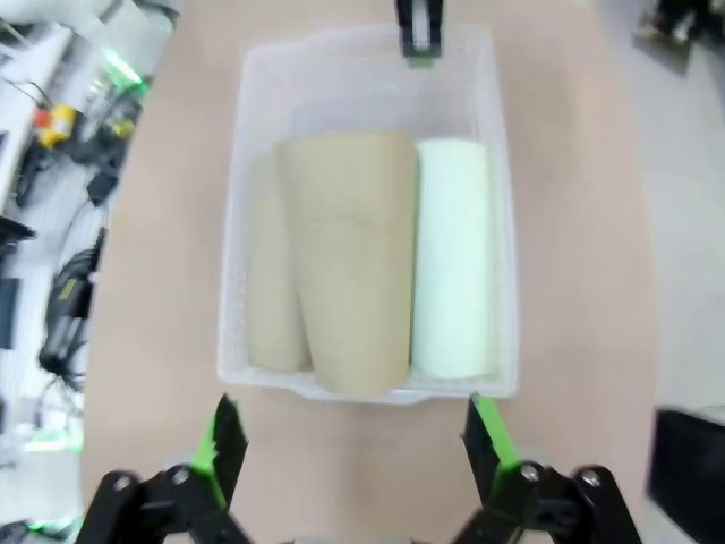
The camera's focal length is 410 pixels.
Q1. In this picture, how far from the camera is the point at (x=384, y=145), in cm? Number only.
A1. 21.3

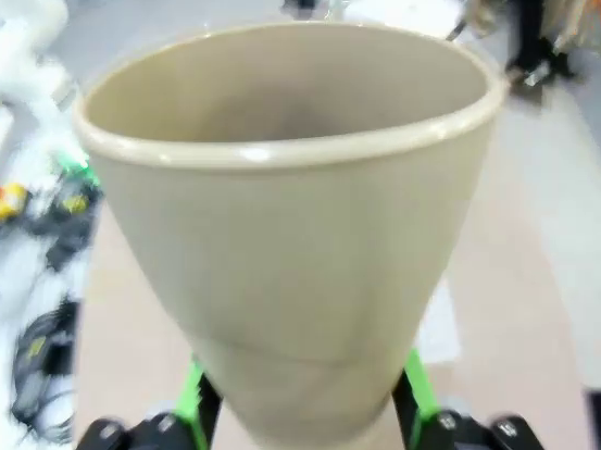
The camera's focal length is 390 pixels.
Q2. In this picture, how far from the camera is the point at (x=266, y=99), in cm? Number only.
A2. 12.2

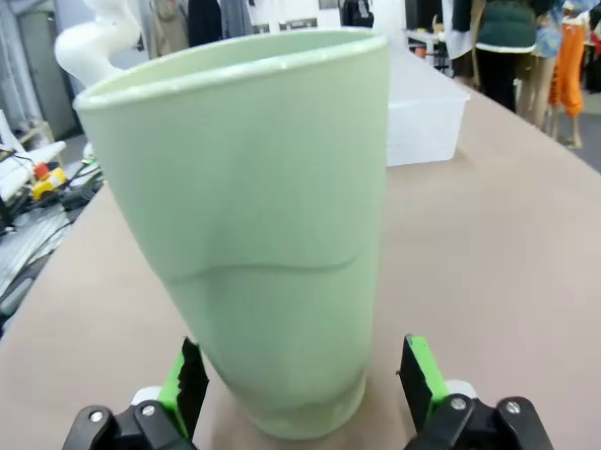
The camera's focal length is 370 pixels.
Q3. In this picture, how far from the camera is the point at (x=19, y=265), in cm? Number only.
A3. 58.0

